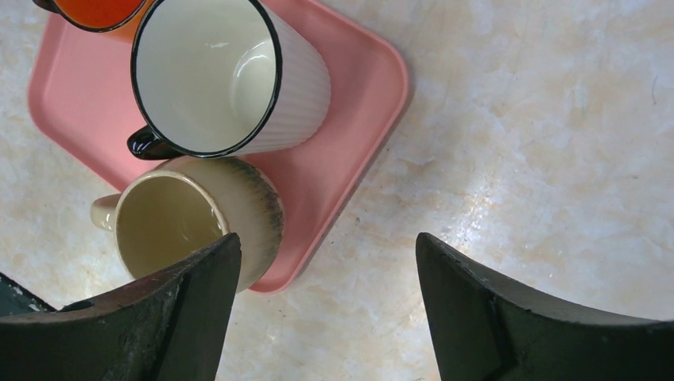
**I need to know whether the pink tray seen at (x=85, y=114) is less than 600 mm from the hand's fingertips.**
Yes.

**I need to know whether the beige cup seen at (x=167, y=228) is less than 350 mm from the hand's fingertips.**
Yes.

